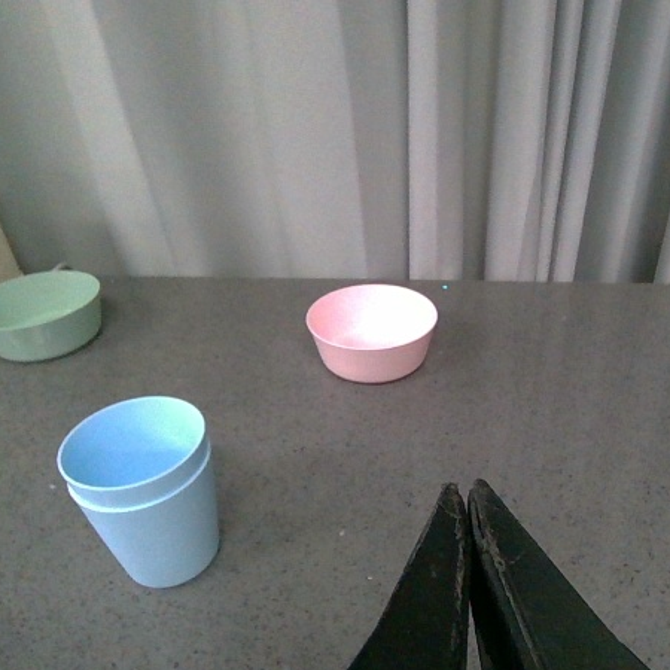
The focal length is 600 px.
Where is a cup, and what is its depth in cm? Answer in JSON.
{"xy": [136, 469], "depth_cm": 36.8}
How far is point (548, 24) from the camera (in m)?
0.546
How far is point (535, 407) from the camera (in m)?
0.515
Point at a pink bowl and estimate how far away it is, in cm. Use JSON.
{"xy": [371, 331], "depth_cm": 60.9}
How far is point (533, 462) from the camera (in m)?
0.453
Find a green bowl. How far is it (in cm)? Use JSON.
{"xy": [36, 326], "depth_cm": 56.0}
